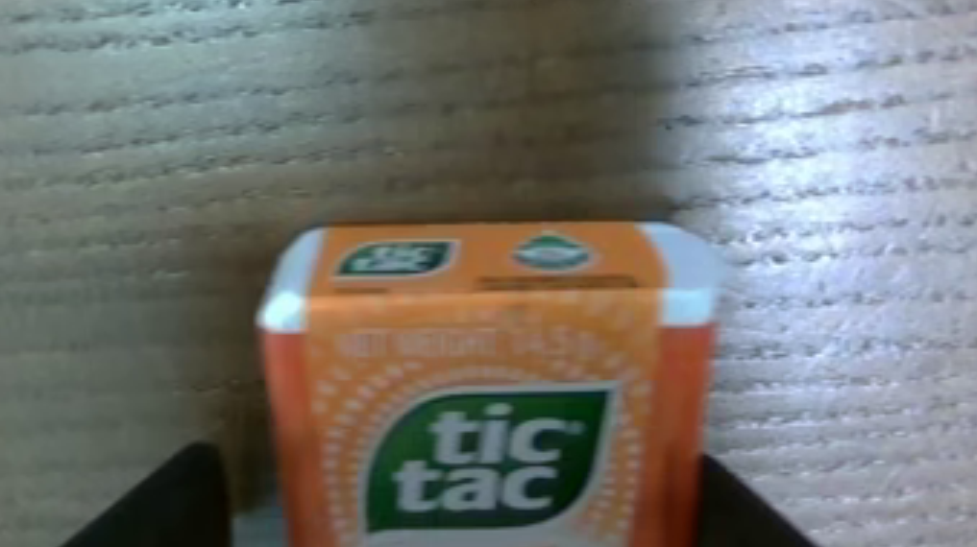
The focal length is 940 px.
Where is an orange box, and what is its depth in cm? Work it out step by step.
Position in the image: (491, 349)
Opposite edges: (278, 450), (698, 450)
Apparent size = 698 − 278 = 420 px
Physical size ≈ 3.6 cm
Distance = focal length × physical size ÷ apparent size = 940 × 3.6 ÷ 420 = 8.1 cm
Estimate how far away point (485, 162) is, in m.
0.087
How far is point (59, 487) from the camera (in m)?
0.099
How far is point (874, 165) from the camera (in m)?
0.087
